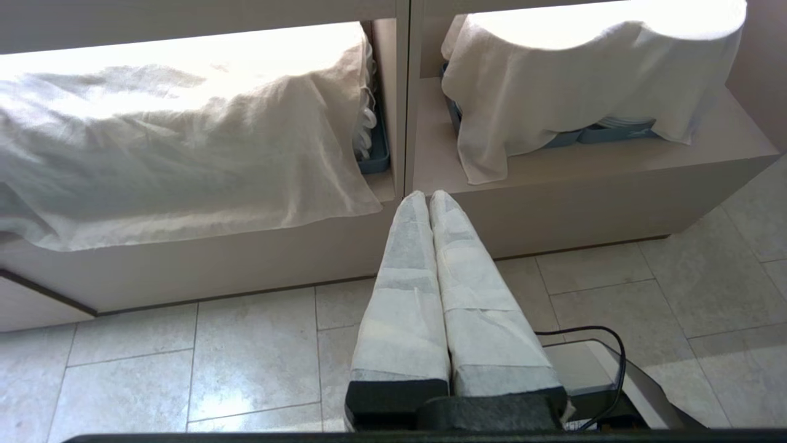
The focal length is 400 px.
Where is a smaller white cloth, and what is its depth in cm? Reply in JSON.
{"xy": [553, 79], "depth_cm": 71.9}
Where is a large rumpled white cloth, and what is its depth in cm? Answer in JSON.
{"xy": [177, 154], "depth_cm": 72.2}
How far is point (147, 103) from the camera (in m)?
0.690
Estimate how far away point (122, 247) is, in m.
0.818
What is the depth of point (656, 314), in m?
1.144
